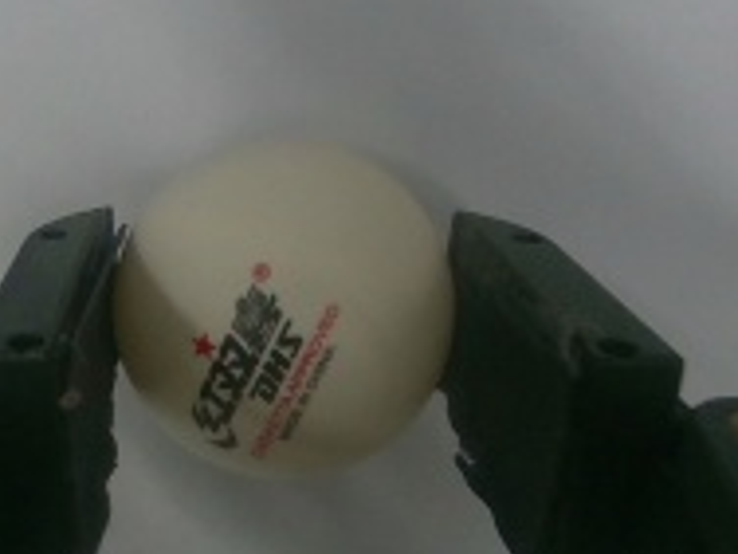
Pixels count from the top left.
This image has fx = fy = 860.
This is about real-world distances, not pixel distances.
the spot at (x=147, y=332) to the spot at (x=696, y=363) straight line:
98 mm.
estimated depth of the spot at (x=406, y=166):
131 mm.
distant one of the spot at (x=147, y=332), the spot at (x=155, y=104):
The spot at (x=155, y=104).
